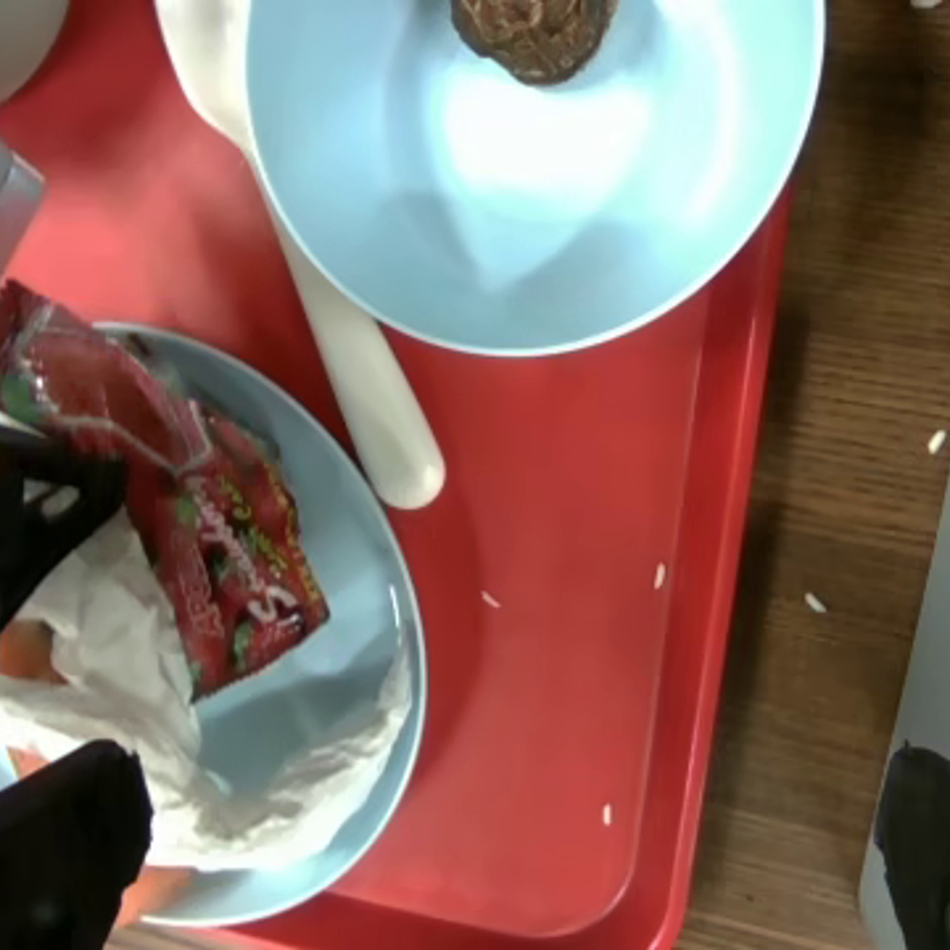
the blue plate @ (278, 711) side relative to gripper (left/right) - left
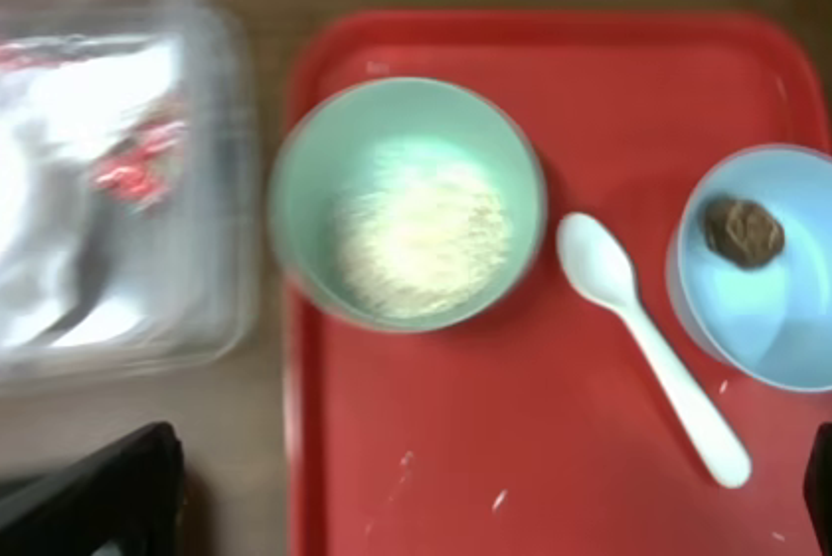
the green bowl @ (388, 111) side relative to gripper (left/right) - left
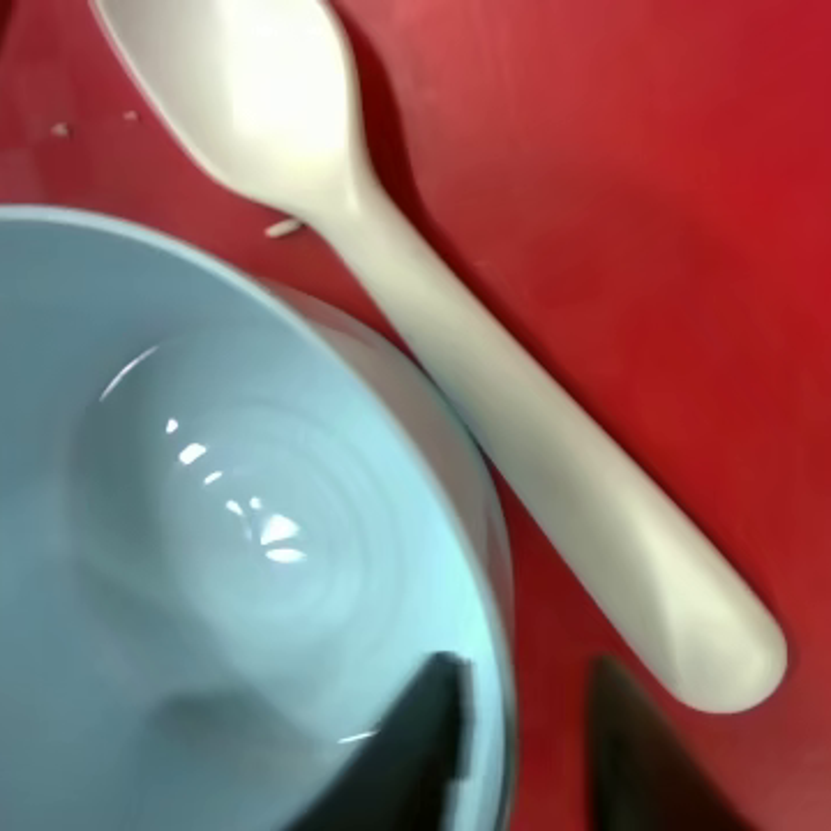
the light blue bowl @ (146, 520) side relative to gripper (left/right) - left
